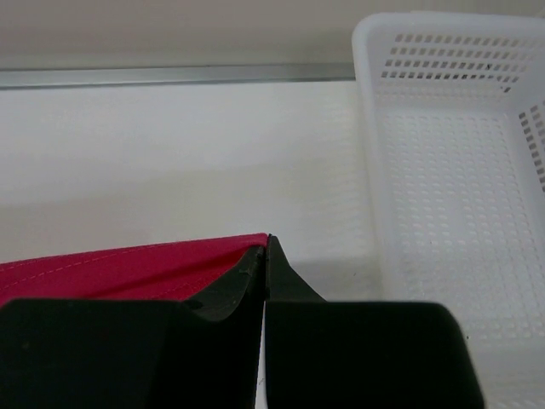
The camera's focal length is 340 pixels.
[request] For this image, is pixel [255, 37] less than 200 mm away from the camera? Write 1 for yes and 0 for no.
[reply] 0
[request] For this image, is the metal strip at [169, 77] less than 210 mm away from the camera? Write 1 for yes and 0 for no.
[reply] 0
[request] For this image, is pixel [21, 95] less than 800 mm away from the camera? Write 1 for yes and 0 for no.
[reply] 1
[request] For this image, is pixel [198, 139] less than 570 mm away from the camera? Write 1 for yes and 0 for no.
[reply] 1
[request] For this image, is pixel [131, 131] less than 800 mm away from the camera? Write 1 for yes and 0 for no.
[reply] 1
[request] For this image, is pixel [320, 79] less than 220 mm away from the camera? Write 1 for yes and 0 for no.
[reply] 0
